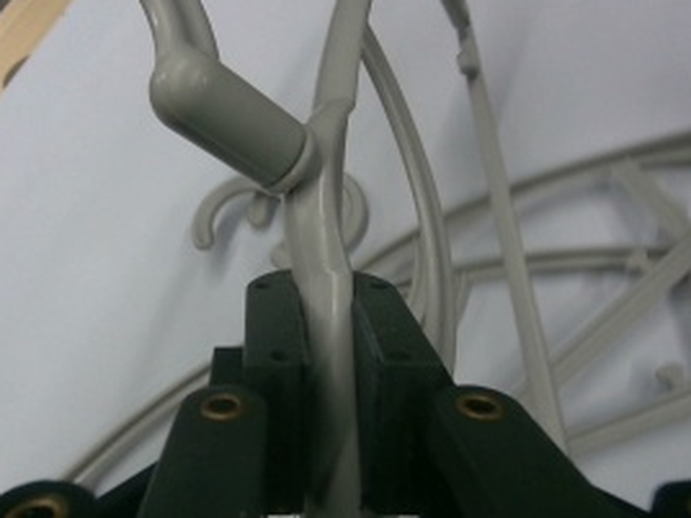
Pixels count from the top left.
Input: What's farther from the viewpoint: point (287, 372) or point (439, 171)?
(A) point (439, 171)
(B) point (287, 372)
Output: A
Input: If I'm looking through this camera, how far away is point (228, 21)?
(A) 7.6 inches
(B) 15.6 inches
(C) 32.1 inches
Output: B
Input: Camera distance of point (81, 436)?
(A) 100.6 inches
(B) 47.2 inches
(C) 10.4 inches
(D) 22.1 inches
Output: C
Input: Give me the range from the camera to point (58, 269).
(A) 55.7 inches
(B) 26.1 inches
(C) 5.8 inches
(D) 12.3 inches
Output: D
